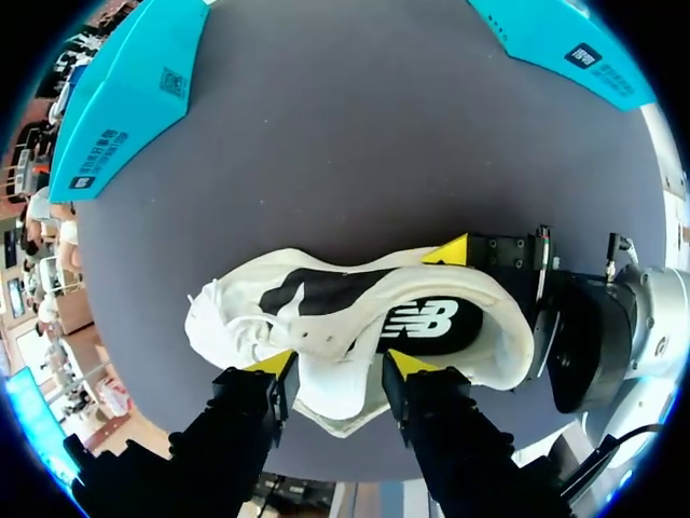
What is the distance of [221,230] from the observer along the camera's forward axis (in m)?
0.215

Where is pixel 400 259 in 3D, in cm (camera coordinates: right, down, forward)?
(4.7, -0.4, 18.1)

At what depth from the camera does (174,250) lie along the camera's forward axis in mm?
230

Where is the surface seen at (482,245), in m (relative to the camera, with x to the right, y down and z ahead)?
(0.094, -0.013, 0.133)

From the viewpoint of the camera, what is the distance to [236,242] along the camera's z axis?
215 millimetres

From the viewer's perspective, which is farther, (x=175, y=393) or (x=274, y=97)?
(x=175, y=393)

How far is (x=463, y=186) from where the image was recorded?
175mm

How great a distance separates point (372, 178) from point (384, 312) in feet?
0.399

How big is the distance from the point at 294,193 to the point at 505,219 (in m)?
0.200

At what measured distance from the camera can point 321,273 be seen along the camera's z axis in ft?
0.528

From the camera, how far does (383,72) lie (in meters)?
0.161

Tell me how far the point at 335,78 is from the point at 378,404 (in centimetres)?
27.3

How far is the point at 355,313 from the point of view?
0.116 metres

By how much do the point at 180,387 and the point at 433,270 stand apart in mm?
443

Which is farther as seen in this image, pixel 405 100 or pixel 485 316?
pixel 405 100

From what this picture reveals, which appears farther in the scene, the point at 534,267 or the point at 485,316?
the point at 485,316

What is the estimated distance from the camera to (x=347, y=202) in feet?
0.632

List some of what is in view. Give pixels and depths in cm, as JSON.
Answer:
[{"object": "dark insole", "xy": [431, 325], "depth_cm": 16.1}]
